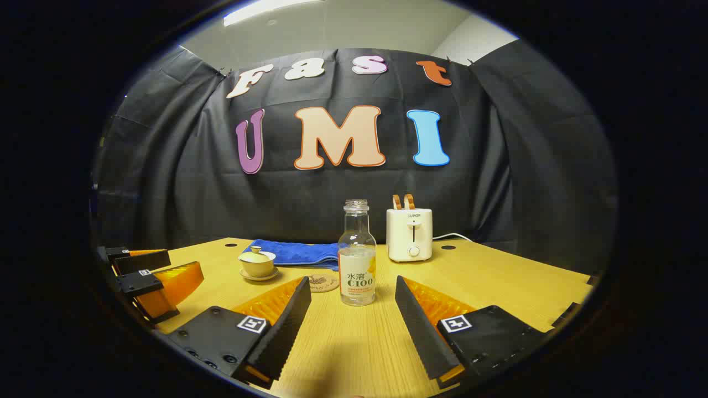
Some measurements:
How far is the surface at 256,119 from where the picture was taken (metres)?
0.719m
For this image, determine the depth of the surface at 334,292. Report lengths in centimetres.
33.9cm
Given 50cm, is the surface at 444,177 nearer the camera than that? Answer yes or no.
No
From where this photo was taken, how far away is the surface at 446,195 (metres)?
0.712m
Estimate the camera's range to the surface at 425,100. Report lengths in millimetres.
715mm
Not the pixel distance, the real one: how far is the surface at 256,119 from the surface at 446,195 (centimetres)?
103.6cm
